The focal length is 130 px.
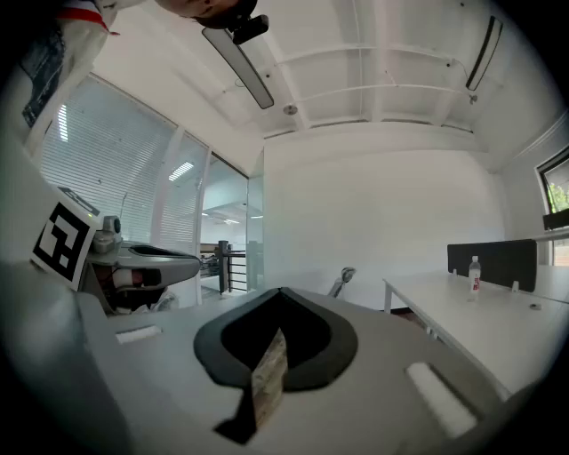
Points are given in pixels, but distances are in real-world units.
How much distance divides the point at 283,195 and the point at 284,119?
1671mm

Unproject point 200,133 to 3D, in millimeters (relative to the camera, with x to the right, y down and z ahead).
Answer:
(-941, -1003, 1220)

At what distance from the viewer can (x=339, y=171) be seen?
190.7 centimetres

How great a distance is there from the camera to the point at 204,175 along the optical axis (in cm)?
131.2

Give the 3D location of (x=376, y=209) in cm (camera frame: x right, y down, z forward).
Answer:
(125.6, -17.0, 159.5)

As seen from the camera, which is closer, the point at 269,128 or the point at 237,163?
the point at 237,163

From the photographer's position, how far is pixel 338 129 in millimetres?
2074

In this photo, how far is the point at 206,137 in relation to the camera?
131.2 cm

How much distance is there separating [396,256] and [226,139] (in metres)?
2.744

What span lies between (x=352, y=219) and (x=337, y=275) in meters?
0.777

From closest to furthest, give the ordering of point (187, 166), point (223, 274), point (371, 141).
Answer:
point (187, 166)
point (371, 141)
point (223, 274)

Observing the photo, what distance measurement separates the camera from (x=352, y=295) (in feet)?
4.928

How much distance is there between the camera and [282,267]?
193.9 cm

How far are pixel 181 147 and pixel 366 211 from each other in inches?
90.23

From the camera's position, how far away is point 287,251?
196.2cm

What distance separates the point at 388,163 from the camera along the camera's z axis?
5.317 ft

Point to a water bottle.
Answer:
[475, 274]

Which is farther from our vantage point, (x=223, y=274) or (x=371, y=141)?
(x=223, y=274)
